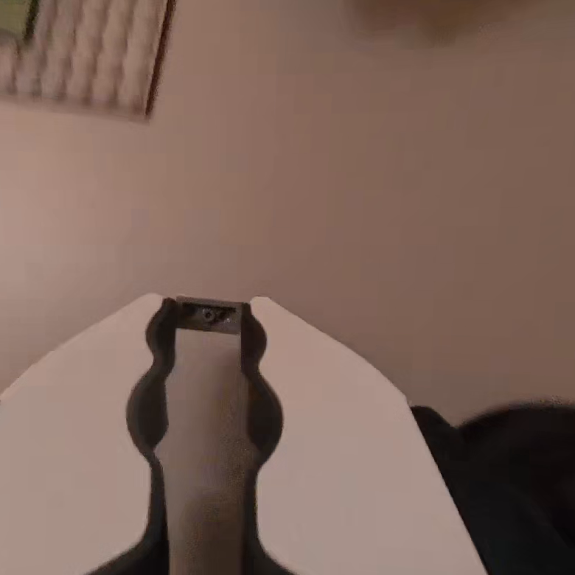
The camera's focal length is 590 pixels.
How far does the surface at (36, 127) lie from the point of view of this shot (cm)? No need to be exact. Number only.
18

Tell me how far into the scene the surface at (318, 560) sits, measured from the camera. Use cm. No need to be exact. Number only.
7

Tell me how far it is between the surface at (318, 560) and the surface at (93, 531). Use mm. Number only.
27

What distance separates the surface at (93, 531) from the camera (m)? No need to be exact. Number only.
0.07

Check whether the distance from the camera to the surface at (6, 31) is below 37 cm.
Yes

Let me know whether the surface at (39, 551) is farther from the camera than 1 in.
Yes

